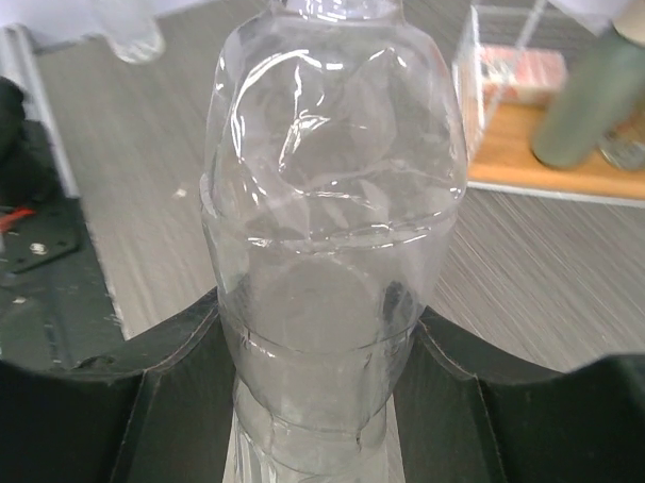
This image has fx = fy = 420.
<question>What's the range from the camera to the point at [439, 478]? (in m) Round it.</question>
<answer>Roughly 0.08 m from the viewpoint.</answer>
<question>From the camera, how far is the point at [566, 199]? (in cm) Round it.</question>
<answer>Roughly 44 cm from the viewpoint.</answer>
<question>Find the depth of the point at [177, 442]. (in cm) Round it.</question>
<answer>Approximately 8 cm.</answer>
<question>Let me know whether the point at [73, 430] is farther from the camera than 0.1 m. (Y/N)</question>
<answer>N</answer>
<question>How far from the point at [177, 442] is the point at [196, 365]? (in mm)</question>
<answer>My estimate is 16 mm.</answer>
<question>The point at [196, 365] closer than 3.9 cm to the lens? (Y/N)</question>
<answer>N</answer>
